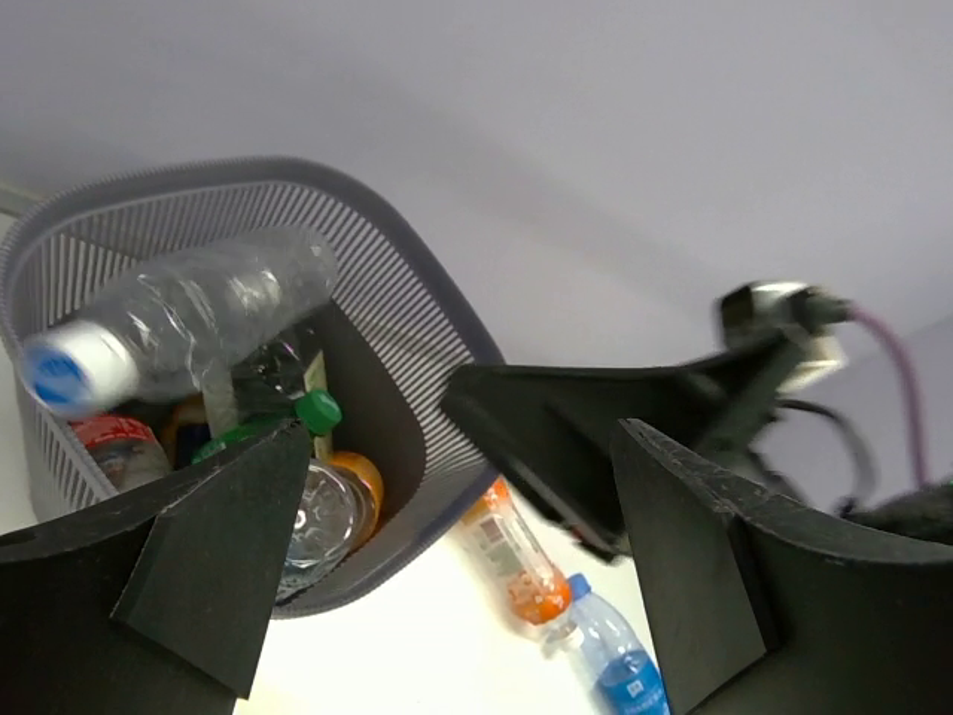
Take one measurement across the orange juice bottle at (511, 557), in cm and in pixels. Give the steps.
Actual size ≈ 6.2 cm
Edge pixels: (490, 571), (537, 542)
Size in pixels = √((537 - 490)² + (571 - 542)²) = 55 px
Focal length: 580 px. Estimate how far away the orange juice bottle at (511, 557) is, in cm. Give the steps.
Distance = focal length · actual size / size in pixels = 580 · 6.2 / 55 = 65.4 cm
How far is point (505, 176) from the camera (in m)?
0.581
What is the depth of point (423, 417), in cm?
44.9
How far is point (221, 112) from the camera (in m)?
0.508
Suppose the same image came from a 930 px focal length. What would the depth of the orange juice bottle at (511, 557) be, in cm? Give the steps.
Distance = focal length · actual size / size in pixels = 930 · 6.2 / 55 = 104.8 cm
